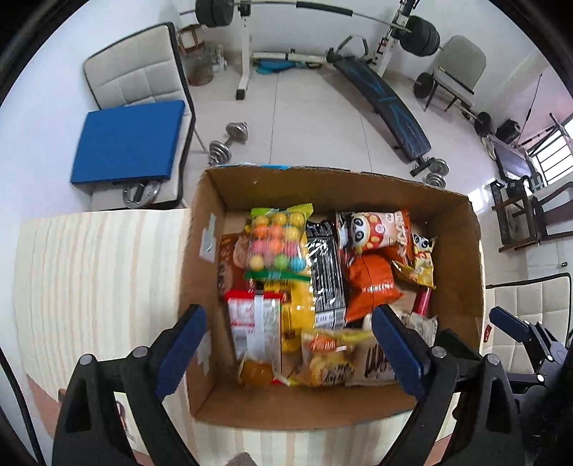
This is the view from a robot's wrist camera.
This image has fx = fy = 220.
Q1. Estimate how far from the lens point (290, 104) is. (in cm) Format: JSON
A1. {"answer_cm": 125.3}

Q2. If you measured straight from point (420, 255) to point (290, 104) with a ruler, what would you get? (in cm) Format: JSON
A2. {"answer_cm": 137.9}

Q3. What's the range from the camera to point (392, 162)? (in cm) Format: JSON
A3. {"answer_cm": 120.0}

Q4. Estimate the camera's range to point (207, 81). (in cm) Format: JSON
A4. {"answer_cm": 127.7}

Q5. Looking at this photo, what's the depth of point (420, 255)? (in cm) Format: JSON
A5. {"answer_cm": 25.4}

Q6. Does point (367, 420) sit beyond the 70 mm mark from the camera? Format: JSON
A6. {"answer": true}

